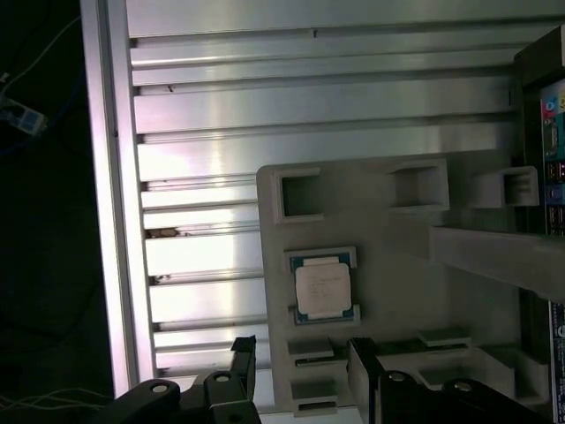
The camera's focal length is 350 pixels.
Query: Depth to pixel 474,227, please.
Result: 29 cm
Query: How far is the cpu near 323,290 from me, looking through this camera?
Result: 28 cm
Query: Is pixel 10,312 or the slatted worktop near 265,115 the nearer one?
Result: The slatted worktop near 265,115
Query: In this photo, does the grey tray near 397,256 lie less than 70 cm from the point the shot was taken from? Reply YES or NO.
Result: YES
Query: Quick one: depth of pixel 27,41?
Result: 105 cm
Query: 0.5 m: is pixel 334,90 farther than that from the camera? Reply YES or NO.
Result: NO
